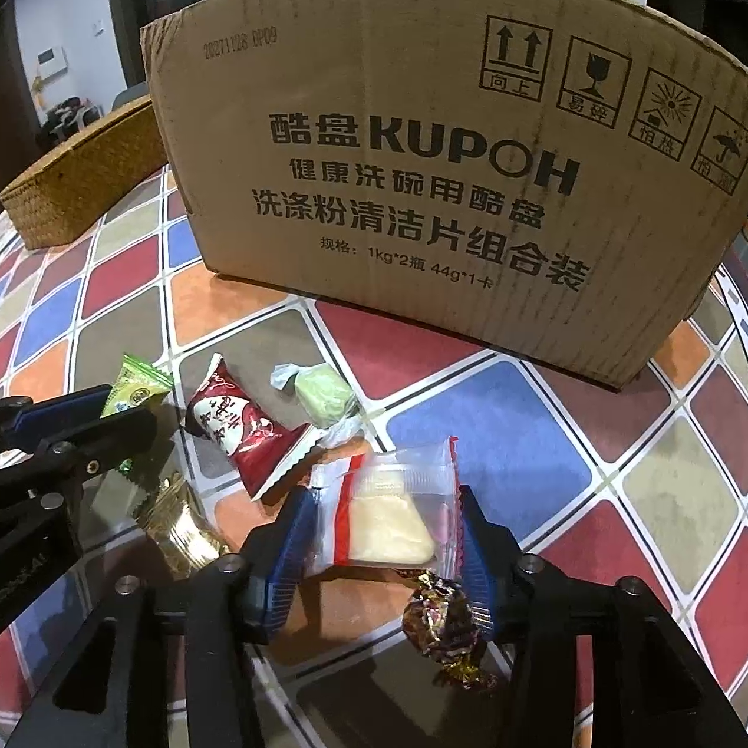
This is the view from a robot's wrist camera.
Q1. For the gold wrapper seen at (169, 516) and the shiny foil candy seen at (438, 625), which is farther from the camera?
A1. the gold wrapper

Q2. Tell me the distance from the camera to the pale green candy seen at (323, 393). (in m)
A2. 0.139 meters

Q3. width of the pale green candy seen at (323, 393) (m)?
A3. 0.019 meters

